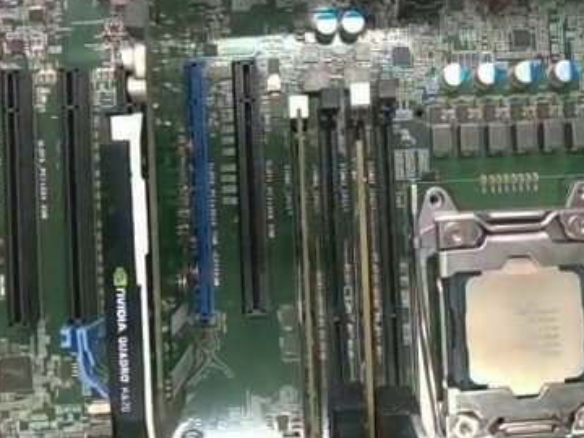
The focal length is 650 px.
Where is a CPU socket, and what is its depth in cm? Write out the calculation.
Position in the image: (523, 359)
Edge pixels: (518, 212), (525, 437)
Span in the image = √((525 - 518)² + (437 - 212)²) = 225 px
Actual span ≈ 8.2 cm
Distance = focal length × actual span / span in the image = 650 × 8.2 / 225 = 23.7 cm
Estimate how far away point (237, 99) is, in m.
0.228
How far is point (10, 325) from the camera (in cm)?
22.0
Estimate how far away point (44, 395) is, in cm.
22.7
